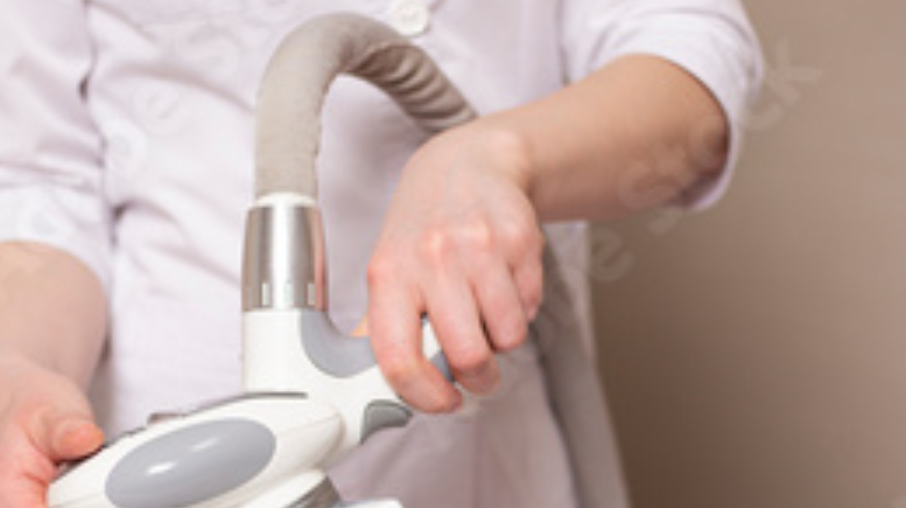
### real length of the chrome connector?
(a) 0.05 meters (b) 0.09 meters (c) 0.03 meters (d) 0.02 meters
a

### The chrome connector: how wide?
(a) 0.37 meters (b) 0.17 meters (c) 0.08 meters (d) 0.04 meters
d

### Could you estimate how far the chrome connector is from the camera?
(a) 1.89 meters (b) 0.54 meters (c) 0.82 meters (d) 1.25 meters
d

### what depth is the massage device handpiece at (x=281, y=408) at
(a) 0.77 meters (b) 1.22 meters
b

